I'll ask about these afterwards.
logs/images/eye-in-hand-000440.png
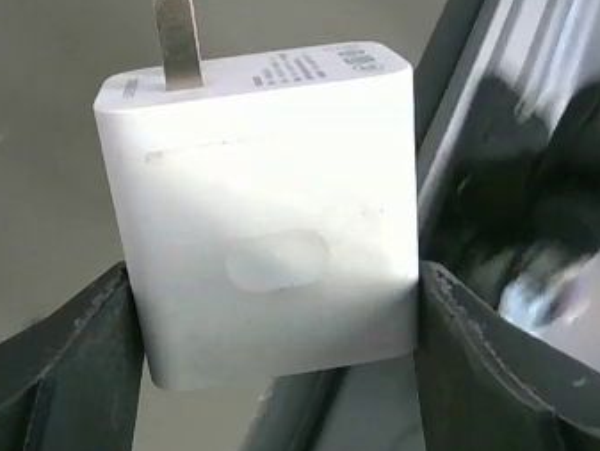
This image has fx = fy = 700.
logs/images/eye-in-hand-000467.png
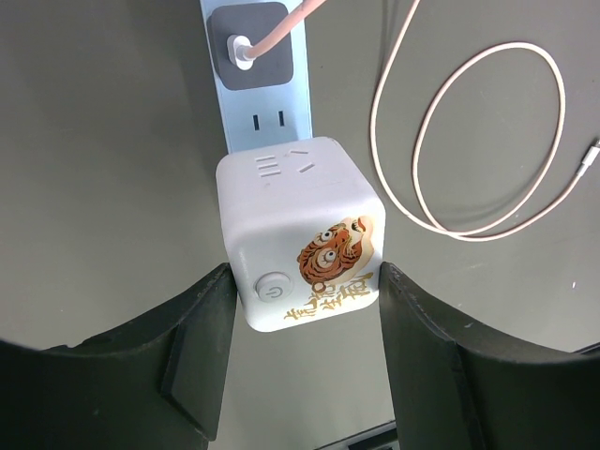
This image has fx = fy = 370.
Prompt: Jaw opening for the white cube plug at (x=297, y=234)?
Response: The width across the white cube plug at (x=297, y=234) works out to 2.2 inches.

